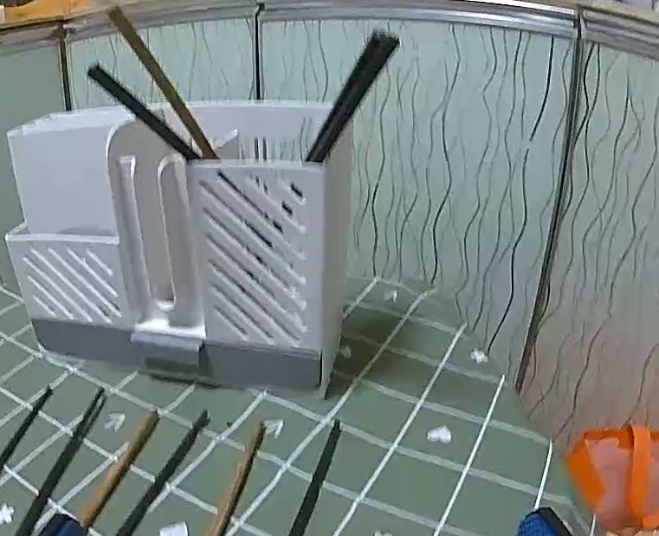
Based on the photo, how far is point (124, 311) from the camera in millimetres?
350

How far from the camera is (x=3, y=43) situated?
785 millimetres

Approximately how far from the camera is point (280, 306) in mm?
328

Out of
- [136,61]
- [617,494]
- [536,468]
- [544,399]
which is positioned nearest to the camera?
[536,468]

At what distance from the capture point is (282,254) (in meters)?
0.313

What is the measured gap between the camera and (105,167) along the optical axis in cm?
32.3

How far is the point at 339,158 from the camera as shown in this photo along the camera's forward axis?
30.6 centimetres

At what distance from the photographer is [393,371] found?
390 mm

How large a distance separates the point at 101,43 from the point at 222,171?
0.777m

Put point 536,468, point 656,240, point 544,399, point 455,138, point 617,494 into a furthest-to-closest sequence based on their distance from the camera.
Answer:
point 544,399, point 455,138, point 656,240, point 617,494, point 536,468

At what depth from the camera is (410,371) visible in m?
0.391

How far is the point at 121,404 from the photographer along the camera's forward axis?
34.1cm

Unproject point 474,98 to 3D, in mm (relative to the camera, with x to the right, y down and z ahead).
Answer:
(188, -227, 655)

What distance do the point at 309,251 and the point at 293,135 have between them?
9.8cm

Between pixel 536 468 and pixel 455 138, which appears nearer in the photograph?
pixel 536 468

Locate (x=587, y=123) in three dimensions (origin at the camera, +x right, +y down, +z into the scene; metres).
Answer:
(0.314, -0.190, 0.586)

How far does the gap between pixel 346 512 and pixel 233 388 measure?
0.429ft

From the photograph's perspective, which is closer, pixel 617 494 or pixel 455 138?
pixel 617 494

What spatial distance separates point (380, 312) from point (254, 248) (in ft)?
0.599

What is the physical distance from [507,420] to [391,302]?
169 mm

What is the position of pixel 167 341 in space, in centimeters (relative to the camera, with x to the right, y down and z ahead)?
(-10.9, 4.8, 34.7)

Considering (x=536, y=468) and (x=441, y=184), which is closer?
(x=536, y=468)

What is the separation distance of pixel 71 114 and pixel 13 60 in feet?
2.167
